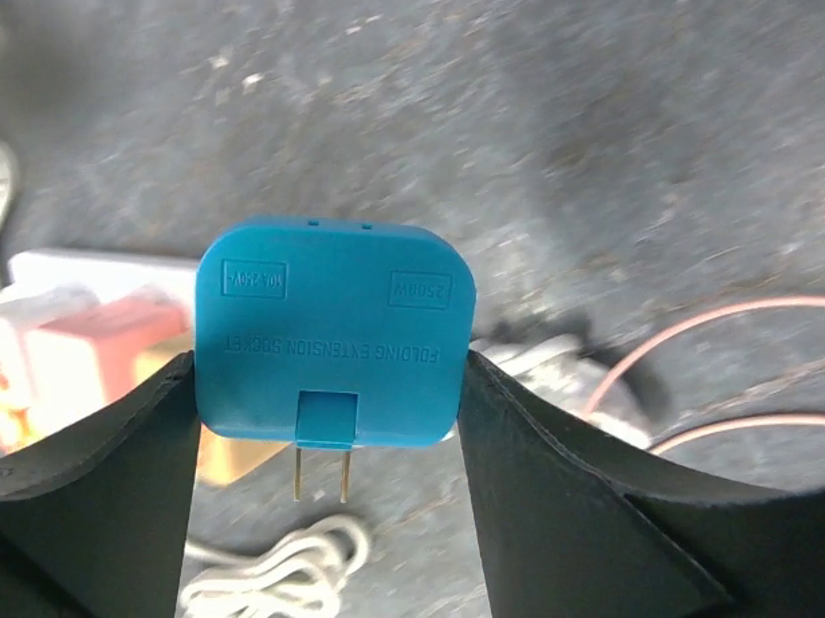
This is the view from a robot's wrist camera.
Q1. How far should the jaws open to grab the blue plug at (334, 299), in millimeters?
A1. 62 millimeters.

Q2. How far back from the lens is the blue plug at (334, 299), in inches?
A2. 5.2 inches.

